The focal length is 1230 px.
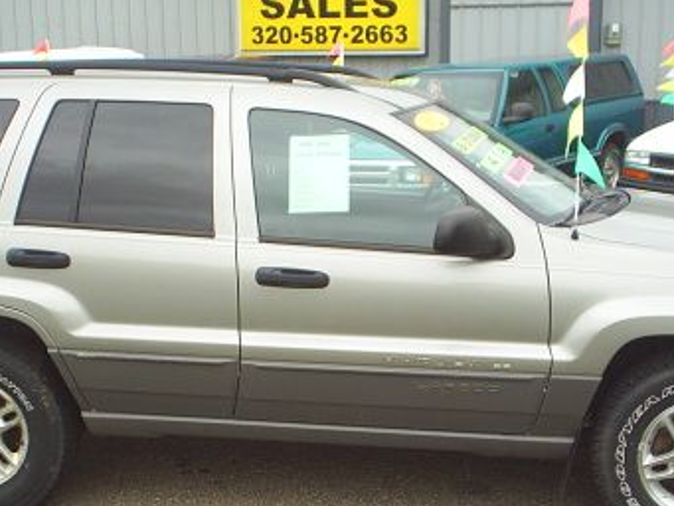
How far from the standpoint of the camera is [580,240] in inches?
182

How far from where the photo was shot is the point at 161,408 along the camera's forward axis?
4.88 meters

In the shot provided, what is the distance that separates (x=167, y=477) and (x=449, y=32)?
11619 millimetres

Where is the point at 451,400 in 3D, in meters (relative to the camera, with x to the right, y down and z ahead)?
(0.43, 0.56, 4.62)

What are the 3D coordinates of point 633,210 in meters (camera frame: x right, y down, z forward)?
(1.24, -0.18, 5.17)

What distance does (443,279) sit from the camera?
455cm

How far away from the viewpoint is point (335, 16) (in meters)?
16.8

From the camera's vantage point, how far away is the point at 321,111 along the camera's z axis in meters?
4.80

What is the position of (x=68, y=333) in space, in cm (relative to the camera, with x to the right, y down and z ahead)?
(-105, 31, 481)

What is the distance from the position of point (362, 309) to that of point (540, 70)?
8.58 m

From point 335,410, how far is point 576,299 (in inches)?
39.8

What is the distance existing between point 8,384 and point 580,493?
2.46m

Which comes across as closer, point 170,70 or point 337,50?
point 170,70

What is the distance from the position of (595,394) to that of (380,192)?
1.12 meters

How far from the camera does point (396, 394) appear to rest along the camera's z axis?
4.64 m

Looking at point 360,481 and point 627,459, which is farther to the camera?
point 360,481

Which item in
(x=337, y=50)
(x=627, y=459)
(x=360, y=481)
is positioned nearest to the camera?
(x=627, y=459)

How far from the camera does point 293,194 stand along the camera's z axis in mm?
4756

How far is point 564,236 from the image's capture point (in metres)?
4.62

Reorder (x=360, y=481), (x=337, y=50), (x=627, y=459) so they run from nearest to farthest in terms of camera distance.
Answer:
(x=627, y=459) < (x=360, y=481) < (x=337, y=50)

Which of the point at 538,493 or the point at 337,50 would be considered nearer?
the point at 538,493

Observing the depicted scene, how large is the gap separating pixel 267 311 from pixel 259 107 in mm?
808

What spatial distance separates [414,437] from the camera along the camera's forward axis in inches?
186
